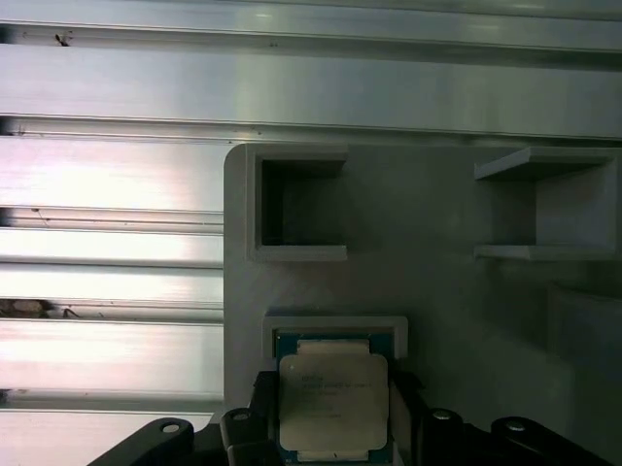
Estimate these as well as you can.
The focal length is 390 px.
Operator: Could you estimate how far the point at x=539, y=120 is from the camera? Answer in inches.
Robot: 6.7 in
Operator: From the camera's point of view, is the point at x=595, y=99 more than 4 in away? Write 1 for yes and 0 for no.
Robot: 1
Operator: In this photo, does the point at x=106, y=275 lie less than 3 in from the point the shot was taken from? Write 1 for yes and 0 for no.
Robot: 0
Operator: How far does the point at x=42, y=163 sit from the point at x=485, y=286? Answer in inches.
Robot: 7.8 in
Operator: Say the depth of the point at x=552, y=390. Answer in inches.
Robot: 6.6 in
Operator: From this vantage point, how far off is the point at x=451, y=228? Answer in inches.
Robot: 6.5 in
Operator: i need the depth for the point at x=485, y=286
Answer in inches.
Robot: 6.5 in
